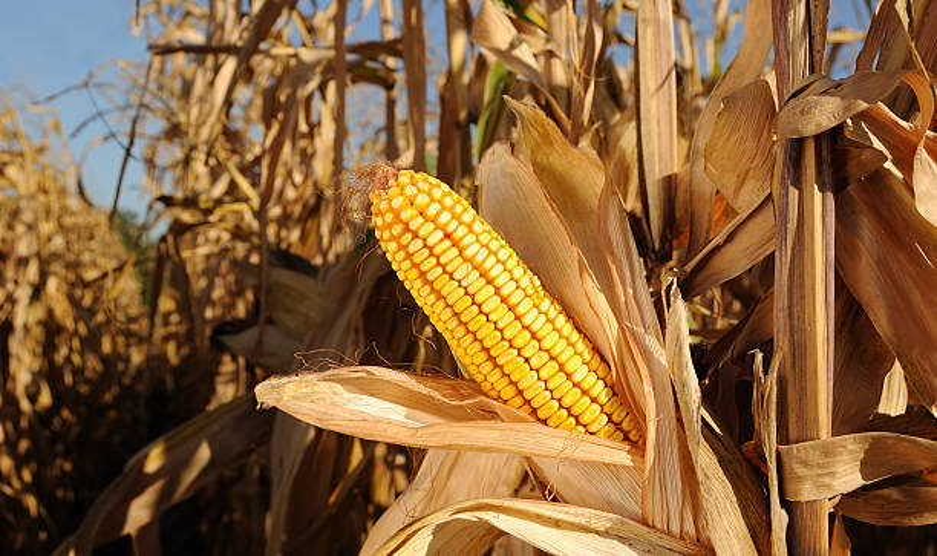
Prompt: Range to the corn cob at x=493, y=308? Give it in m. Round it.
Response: Somewhere near 0.43 metres.

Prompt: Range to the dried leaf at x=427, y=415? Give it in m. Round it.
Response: Somewhere near 0.45 metres.

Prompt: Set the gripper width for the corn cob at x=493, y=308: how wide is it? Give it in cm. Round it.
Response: I'd say 5 centimetres.

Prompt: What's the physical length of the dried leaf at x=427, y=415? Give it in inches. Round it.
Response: I'd say 7 inches.

